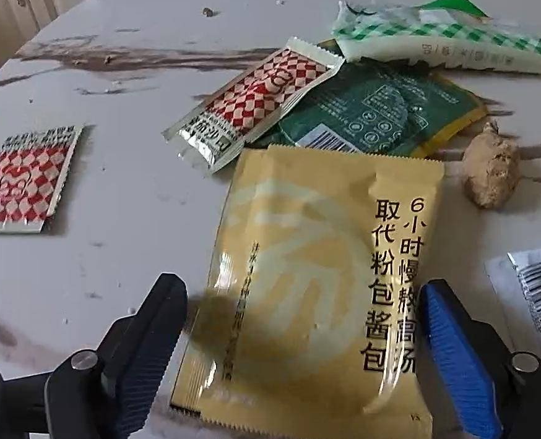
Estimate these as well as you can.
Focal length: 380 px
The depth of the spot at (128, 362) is 83 mm.
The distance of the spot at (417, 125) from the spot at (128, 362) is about 157 mm.
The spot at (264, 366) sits 120 mm from the camera.
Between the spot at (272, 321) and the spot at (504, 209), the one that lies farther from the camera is the spot at (504, 209).
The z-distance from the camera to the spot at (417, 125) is 172 mm.
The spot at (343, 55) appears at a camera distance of 197 mm.
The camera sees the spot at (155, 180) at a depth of 176 mm.
